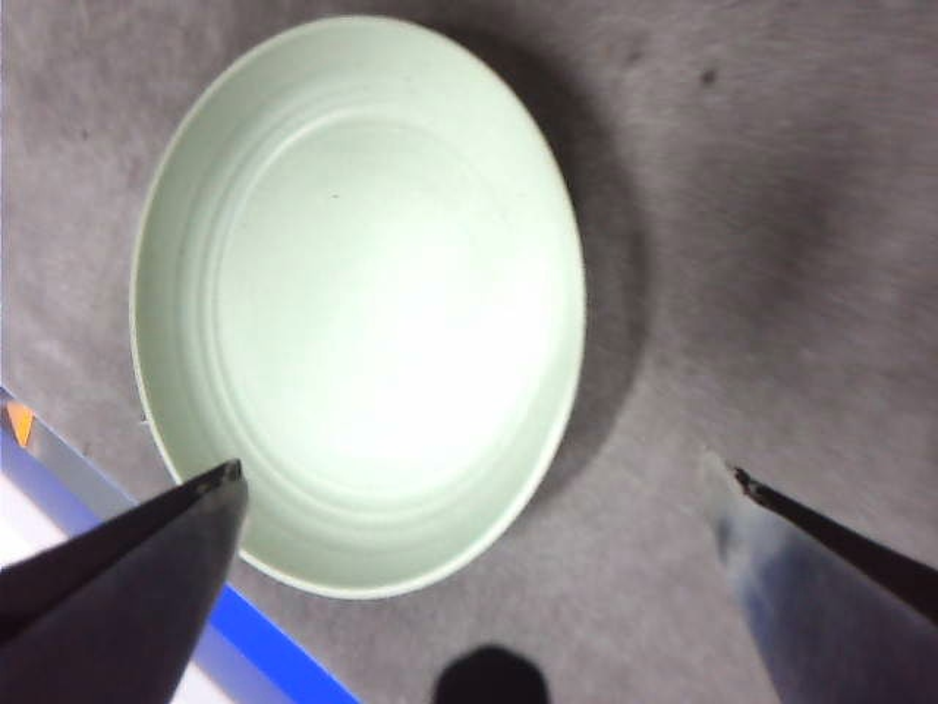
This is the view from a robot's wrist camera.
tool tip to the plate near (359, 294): 0.130 meters.
